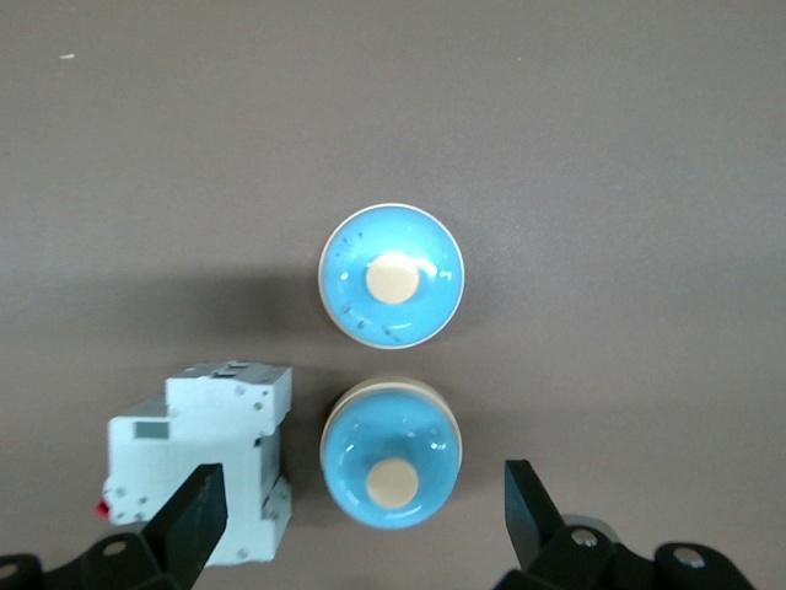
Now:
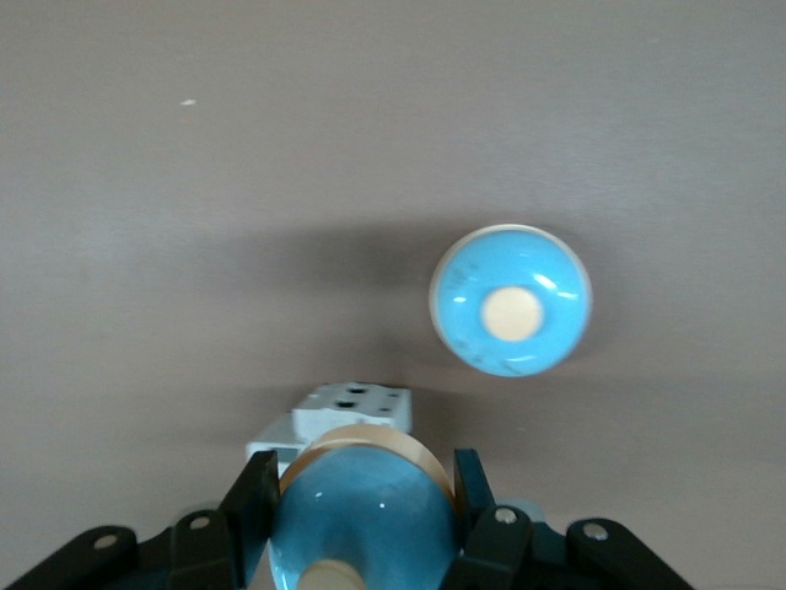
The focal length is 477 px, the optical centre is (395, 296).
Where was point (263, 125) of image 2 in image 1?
[154, 90]
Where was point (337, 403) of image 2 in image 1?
[215, 375]
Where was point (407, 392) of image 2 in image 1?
[288, 369]
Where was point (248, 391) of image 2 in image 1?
[115, 370]
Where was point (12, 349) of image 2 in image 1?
out of view
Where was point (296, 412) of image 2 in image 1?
[170, 382]
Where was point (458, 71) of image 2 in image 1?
[354, 62]
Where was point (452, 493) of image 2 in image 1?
on the gripper
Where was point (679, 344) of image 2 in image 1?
[540, 323]
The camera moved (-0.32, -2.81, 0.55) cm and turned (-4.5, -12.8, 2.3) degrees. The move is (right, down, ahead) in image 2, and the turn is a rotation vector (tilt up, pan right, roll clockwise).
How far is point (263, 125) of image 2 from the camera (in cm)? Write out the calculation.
Same point in image 1: (154, 90)
Lens distortion: small
With the camera's turn undone = (154, 90) rotated by (4.5, 12.8, -2.3) degrees = (262, 71)
Disparity in y = 71 - 125 = -54 px
Pixels from centre = 71 - 296 = -225 px
Depth = (focal length * move down - pixels from centre * move ahead) / disparity = (477 * (-2.81) - (-225) * 0.55) / (-54) = (-1340.37 - (-123.75)) / (-54) = -1216.62 / (-54) = 22.5 cm
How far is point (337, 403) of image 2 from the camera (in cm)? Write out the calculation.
Same point in image 1: (215, 375)
Lens distortion: small
With the camera's turn undone = (215, 375) rotated by (4.5, 12.8, -2.3) degrees = (333, 338)
Disparity in y = 338 - 403 = -65 px
Pixels from centre = 338 - 296 = 42 px
Depth = (focal length * move down - pixels from centre * move ahead) / disparity = (477 * (-2.81) - 42 * 0.55) / (-65) = (-1340.37 - 23.1) / (-65) = -1363.47 / (-65) = 21.0 cm
